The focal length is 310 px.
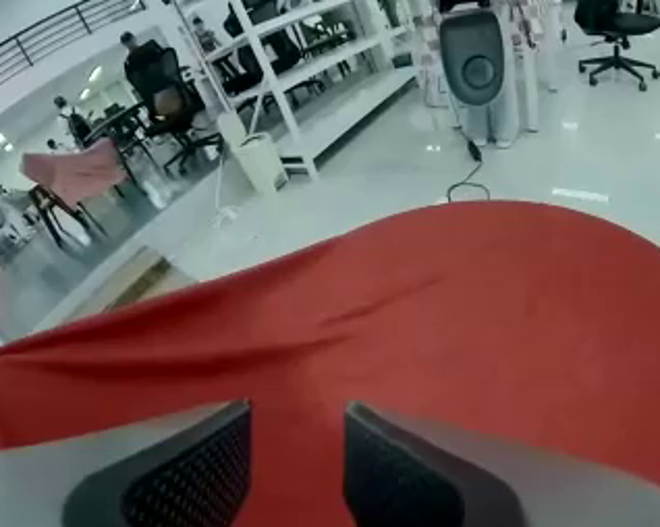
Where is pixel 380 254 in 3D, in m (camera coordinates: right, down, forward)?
(0.054, -0.010, 0.334)

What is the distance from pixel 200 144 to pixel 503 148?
224.1cm

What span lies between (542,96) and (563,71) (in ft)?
2.091

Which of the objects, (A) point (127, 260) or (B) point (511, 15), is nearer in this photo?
(B) point (511, 15)

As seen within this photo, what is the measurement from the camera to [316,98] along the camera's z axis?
2822 millimetres

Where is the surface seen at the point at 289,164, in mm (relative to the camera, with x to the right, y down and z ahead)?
(-268, -667, 2044)

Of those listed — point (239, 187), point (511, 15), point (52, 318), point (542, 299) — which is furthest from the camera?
point (239, 187)

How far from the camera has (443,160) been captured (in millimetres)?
1631

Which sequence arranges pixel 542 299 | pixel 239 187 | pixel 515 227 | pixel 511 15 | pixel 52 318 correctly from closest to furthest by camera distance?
pixel 542 299, pixel 515 227, pixel 511 15, pixel 52 318, pixel 239 187

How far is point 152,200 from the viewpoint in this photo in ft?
6.844

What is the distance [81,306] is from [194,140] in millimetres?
1640

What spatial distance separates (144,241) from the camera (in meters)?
1.755

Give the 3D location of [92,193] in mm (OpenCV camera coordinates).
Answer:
(-1830, -537, 2004)

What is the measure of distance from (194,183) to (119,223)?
67.7cm

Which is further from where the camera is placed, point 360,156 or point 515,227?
point 360,156

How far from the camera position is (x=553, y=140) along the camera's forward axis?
4.721 feet

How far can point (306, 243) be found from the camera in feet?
4.937

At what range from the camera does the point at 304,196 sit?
1.870 metres

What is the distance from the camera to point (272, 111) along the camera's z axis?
108.13 inches

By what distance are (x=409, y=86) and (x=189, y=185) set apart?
2.284 meters

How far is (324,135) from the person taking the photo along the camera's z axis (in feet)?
6.628

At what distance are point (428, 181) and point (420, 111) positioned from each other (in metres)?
1.056
